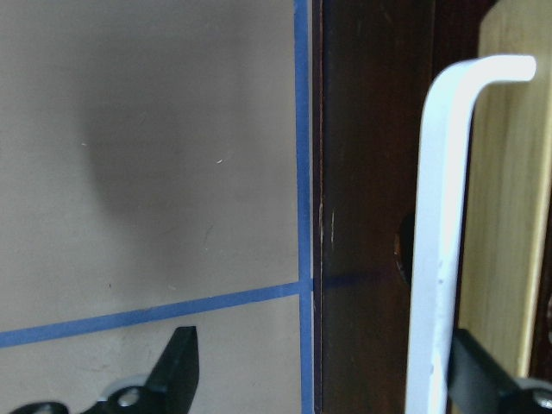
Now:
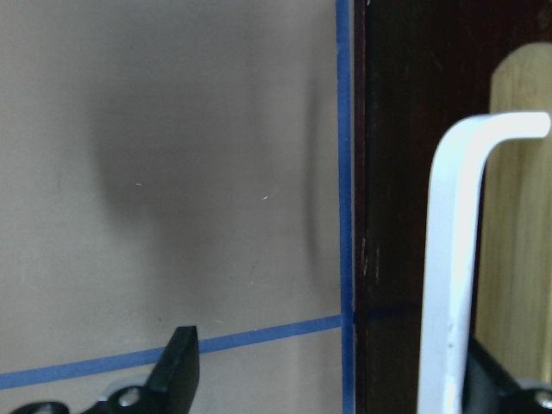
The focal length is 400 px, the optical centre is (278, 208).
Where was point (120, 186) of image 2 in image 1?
[63, 146]
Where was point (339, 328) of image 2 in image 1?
[297, 295]
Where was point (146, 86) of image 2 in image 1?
[88, 39]
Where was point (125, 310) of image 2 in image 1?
[73, 276]
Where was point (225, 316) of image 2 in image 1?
[179, 283]
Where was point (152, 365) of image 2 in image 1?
[103, 332]
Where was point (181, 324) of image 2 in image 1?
[133, 291]
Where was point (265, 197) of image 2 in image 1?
[219, 161]
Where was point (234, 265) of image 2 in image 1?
[187, 230]
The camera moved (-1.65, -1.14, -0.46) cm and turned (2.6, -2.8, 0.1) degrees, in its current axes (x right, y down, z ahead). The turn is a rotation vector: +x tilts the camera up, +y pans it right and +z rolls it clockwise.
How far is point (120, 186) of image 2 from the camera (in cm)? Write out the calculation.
Same point in image 1: (63, 146)
Lens distortion: small
Corrected for the turn = (63, 146) rotated by (-2.6, 2.8, -0.1) degrees = (89, 166)
Shift in x = 89 - 120 = -31 px
Pixels from centre = 89 - 278 = -189 px
Depth = (focal length × move right - pixels from centre × move ahead) / shift = (400 × (-1.65) - (-189) × (-0.46)) / (-31) = (-660 - 86.94) / (-31) = -746.94 / (-31) = 24.1 cm
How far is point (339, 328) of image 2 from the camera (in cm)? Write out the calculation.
Same point in image 1: (297, 295)
Lens distortion: small
Corrected for the turn = (297, 295) rotated by (-2.6, 2.8, -0.1) degrees = (317, 315)
Shift in x = 317 - 339 = -22 px
Pixels from centre = 317 - 278 = 39 px
Depth = (focal length × move right - pixels from centre × move ahead) / shift = (400 × (-1.65) - 39 × (-0.46)) / (-22) = (-660 - (-17.94)) / (-22) = -642.06 / (-22) = 29.2 cm
